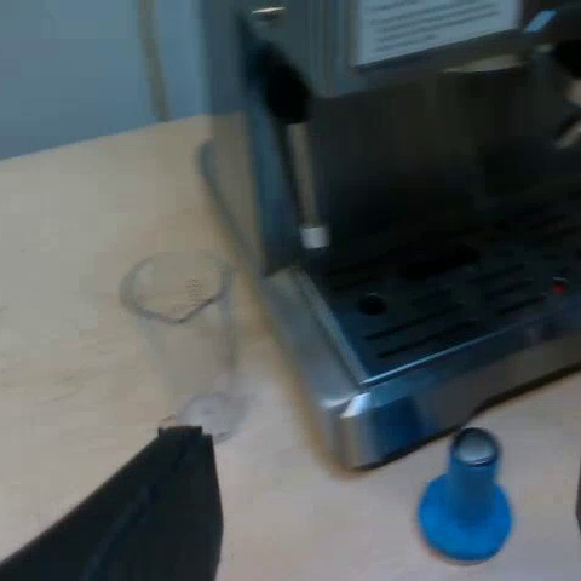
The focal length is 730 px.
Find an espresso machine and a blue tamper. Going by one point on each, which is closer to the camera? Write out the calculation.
Espresso machine: pixel (466, 182), depth ≈ 49.8 cm
Blue tamper: pixel (466, 502), depth ≈ 36.7 cm
Compare the depths: 36.7 < 49.8
Answer: blue tamper
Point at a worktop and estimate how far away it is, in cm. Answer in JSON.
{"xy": [55, 242], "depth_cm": 58.7}
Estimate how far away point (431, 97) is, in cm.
44.3
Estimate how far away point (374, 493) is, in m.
0.417
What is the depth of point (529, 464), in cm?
42.9
